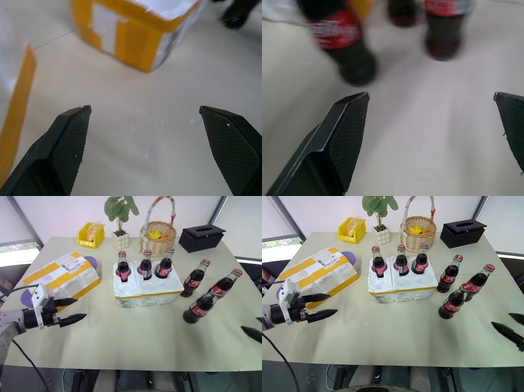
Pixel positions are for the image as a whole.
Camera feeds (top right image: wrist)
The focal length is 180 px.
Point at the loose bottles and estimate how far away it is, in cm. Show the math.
Location: (341, 38)
Edge pixels: (315, 38), (357, 17)
Apparent span = sqrt((357 - 315)**2 + (38 - 17)**2) = 47 px
True span ~ 4.7 cm
Distance from the camera = focal length * true span / apparent span = 180 * 4.7 / 47 = 18.0 cm
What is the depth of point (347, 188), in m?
0.066
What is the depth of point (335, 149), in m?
0.061
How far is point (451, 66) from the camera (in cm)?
25.7
